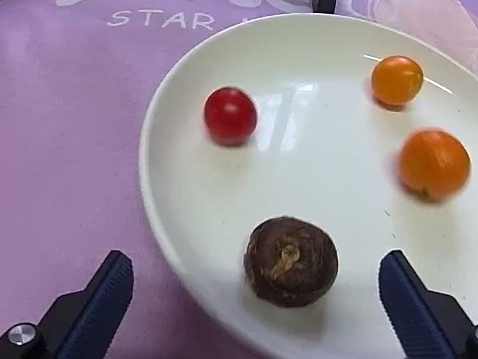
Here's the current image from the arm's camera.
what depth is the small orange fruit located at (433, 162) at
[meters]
0.195 meters.

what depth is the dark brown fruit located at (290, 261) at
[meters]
0.161 meters.

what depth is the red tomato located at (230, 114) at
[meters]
0.208 meters.

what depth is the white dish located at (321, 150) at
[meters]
0.232 meters.

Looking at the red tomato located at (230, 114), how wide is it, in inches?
Around 1.1 inches, I'd say.

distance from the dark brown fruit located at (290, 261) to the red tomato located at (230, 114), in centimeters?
approx 8.8 centimeters

